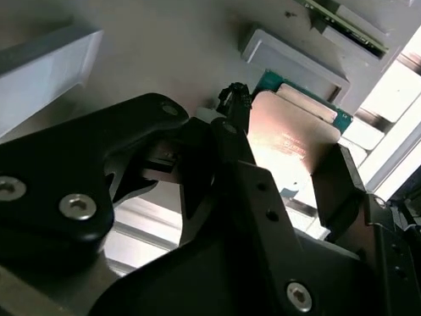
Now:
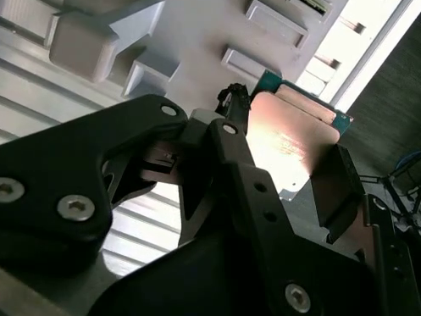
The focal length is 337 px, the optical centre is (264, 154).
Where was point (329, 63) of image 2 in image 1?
[375, 124]
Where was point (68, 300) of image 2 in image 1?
on the gripper
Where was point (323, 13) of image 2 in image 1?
[380, 55]
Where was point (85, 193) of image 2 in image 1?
on the gripper
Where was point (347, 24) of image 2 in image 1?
[406, 62]
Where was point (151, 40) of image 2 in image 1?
[86, 92]
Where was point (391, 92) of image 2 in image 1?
hidden
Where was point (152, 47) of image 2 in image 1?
[88, 102]
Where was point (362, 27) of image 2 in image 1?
out of view
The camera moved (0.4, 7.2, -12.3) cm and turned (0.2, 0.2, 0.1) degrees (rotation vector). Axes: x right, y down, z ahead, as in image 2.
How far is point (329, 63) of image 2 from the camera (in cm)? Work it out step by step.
Same point in image 1: (375, 124)
Lens distortion: small
With the camera's turn undone = (375, 124) rotated by (-0.2, -0.2, -0.1) degrees = (374, 125)
Parallax in y = 125 - 63 = 62 px
Pixels from centre = 125 - 154 = -29 px
Depth = (focal length * move down - pixels from centre * move ahead) / parallax = (337 * 7.2 - (-29) * (-12.3)) / 62 = (2426.4 - 356.7) / 62 = 2069.7 / 62 = 33.4 cm
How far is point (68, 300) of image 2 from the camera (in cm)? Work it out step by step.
Same point in image 1: it moves with the camera, so can't triangulate
Estimated depth ≈ 6.0 cm
